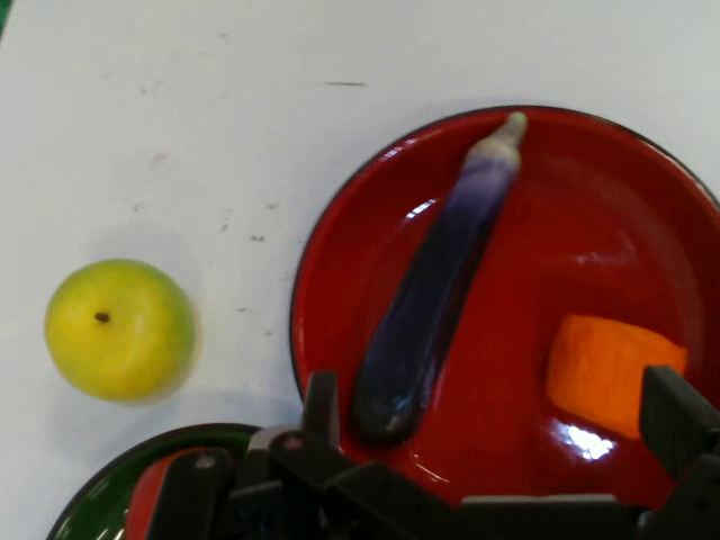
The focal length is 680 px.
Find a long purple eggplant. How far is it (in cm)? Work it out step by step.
Location: (433, 297)
Endpoints: (372, 442), (491, 133)
Size in pixels = √((491 - 372)² + (442 - 133)²) = 331 px
Actual size ≈ 18.7 cm
Distance from the camera = focal length · actual size / size in pixels = 680 · 18.7 / 331 = 38.4 cm
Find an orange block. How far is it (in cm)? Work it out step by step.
Location: (613, 372)
Endpoints: (591, 422), (631, 325)
Size in pixels = √((631 - 591)² + (422 - 325)²) = 105 px
Actual size ≈ 4.9 cm
Distance from the camera = focal length · actual size / size in pixels = 680 · 4.9 / 105 = 31.7 cm
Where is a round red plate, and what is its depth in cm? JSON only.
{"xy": [630, 191], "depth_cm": 39.1}
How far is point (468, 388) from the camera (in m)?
0.39
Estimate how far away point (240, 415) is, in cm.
41.7
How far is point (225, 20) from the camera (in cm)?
50.8
